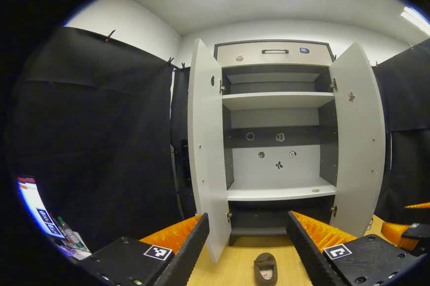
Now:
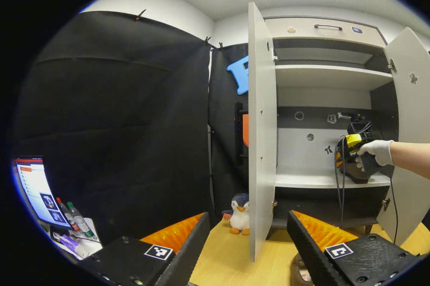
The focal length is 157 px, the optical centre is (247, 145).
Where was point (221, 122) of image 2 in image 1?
[182, 143]
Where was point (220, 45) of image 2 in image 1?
[182, 66]
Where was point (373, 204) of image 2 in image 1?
[324, 211]
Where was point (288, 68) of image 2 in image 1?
[233, 97]
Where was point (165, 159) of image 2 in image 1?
[134, 178]
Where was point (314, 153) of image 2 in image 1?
[265, 169]
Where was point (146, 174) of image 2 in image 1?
[119, 193]
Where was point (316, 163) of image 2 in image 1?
[267, 178]
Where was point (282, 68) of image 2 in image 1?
[228, 97]
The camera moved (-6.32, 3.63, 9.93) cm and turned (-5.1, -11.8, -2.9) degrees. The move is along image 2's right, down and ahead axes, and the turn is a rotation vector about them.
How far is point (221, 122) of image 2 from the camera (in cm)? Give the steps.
Same point in image 1: (182, 143)
Lens distortion: too large to triangulate
Depth by eye ~ 118.7 cm
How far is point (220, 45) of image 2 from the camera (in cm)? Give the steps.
Same point in image 1: (182, 66)
Lens distortion: too large to triangulate
Depth by eye ~ 107.4 cm
